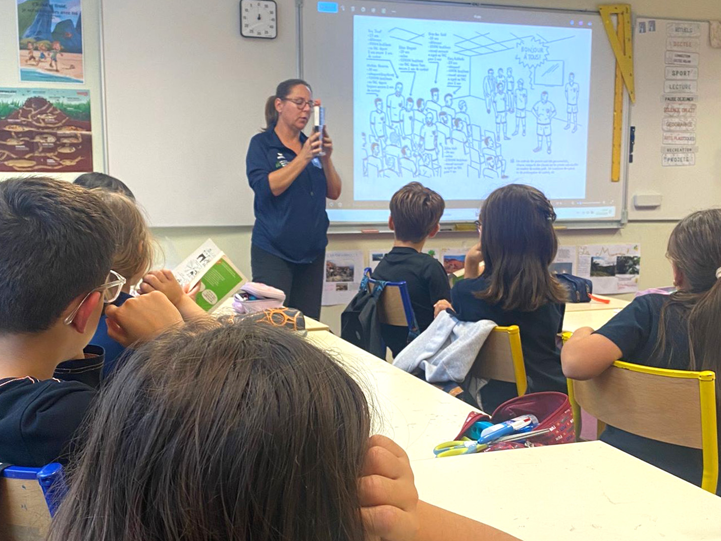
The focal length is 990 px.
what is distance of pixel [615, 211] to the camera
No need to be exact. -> 5.5 m
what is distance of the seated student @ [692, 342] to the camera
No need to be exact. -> 2.6 m
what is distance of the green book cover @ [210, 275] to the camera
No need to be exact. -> 3.2 m
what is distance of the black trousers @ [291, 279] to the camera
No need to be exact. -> 4.6 m
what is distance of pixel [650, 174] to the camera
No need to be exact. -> 5.5 m
